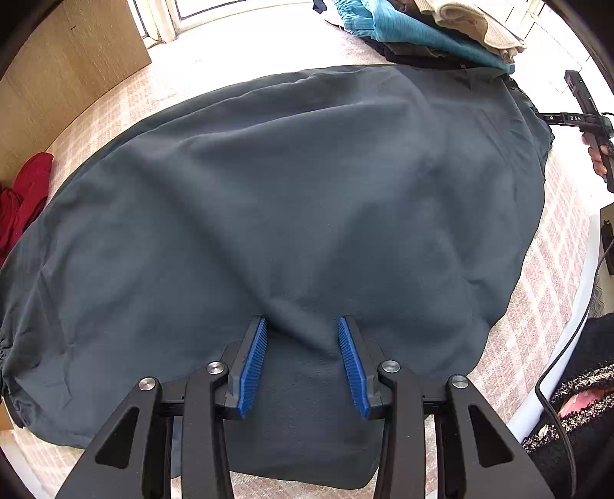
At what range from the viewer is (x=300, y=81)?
0.462ft

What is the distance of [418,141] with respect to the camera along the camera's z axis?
133 mm

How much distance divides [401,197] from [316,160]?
53 mm

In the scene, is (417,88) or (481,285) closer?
(481,285)

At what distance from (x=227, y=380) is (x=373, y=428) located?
0.088 metres

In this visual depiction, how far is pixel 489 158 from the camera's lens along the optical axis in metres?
0.141

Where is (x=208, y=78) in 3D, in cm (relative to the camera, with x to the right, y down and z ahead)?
(-9.5, -18.1, 16.8)

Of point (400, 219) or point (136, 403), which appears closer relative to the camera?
point (136, 403)

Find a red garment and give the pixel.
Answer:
(23, 207)

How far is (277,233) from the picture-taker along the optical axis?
4.60 inches

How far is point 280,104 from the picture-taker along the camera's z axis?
138 millimetres

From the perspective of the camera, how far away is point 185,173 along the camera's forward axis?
118 mm

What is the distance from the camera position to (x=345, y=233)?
116 mm

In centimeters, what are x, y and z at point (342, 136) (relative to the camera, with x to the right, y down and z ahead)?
(2.4, -7.6, 13.0)

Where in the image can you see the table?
[556, 291]

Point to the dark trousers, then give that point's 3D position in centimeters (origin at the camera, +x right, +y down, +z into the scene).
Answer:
(307, 200), at (0.2, -3.1, 12.1)

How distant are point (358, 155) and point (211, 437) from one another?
147 millimetres

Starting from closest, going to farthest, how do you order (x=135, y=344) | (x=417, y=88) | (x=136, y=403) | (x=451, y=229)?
(x=136, y=403), (x=135, y=344), (x=451, y=229), (x=417, y=88)

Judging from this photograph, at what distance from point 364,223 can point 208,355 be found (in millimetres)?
106

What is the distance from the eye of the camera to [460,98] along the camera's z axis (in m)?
0.164
